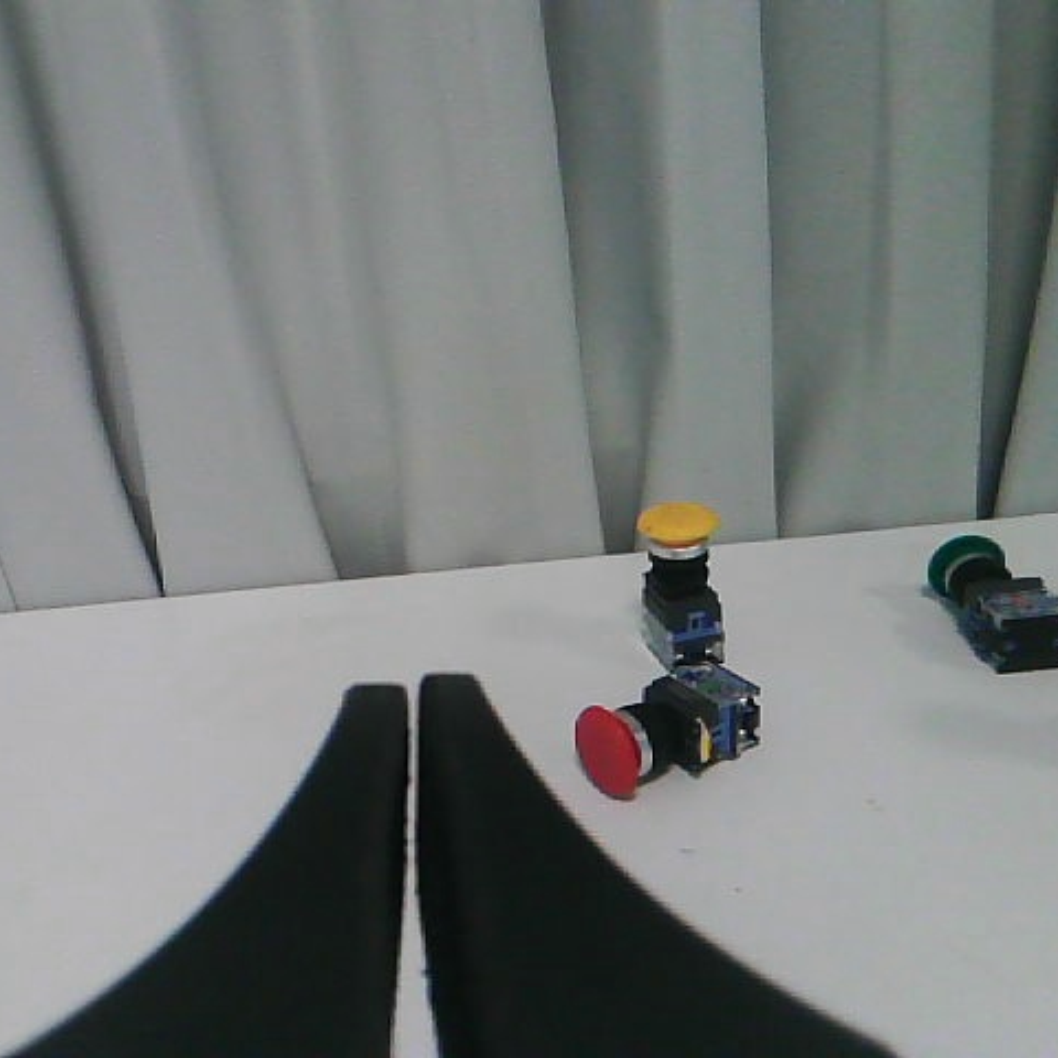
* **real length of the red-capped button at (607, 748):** 1.5 in.
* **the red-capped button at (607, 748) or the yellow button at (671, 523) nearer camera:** The red-capped button.
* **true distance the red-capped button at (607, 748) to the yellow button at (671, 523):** 5.0 in.
